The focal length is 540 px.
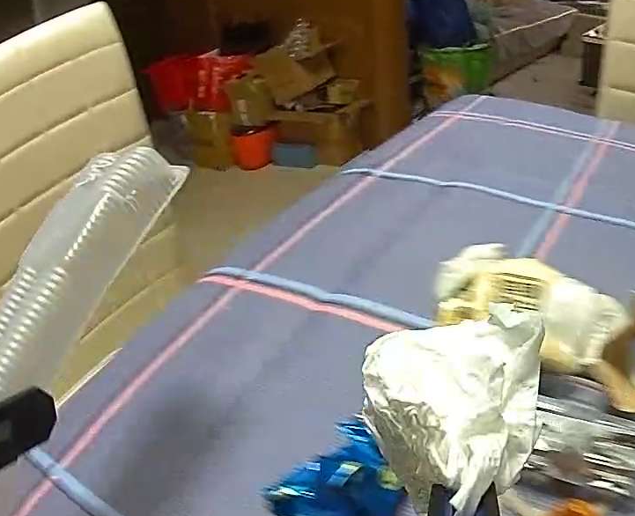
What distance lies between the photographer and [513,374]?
0.382 ft

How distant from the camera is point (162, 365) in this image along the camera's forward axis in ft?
0.97

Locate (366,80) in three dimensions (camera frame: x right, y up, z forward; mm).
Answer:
(182, 791, 2323)

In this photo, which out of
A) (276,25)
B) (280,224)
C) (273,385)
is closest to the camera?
(273,385)

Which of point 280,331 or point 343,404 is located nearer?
point 343,404

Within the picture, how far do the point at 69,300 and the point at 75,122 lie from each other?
494mm

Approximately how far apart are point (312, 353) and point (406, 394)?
163 mm

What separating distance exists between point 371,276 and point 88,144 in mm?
444

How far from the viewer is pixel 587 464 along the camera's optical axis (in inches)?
6.72

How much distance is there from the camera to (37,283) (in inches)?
6.85

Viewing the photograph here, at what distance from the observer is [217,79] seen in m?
2.40

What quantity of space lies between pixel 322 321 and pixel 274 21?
2439 mm

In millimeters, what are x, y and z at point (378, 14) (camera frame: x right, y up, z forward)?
(196, 1040, 2136)

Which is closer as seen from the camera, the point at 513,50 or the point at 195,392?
the point at 195,392

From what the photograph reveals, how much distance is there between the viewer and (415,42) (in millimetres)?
2595

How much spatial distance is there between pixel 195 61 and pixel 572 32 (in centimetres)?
321.1

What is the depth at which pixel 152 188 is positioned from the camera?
0.20m

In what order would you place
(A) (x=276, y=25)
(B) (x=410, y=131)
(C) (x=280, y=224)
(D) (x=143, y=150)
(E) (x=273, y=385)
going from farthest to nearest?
(A) (x=276, y=25) → (B) (x=410, y=131) → (C) (x=280, y=224) → (E) (x=273, y=385) → (D) (x=143, y=150)

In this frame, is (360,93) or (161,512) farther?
(360,93)

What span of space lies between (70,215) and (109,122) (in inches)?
18.96

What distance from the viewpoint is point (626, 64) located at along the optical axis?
0.58m

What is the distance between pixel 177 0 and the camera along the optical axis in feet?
8.64

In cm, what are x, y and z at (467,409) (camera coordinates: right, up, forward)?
(3.3, -3.4, 11.4)
